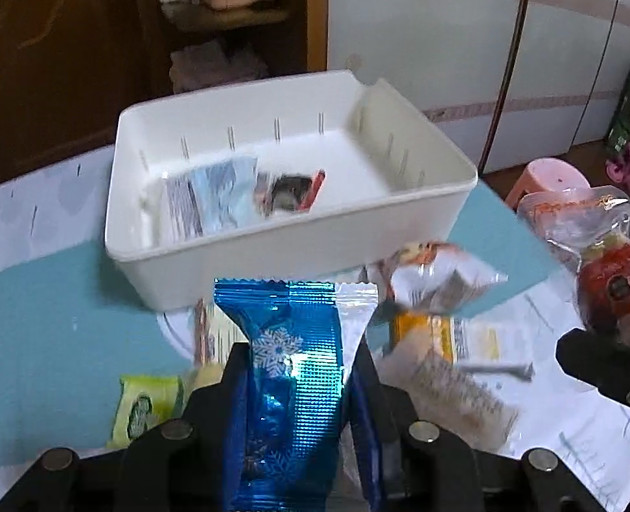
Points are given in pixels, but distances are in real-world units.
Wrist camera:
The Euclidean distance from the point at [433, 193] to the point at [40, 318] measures 37.6 cm.
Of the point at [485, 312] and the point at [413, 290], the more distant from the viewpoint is the point at [485, 312].
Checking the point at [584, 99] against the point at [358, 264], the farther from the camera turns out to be the point at [584, 99].
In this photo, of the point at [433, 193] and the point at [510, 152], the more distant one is the point at [510, 152].
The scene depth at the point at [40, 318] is 31.5 cm.
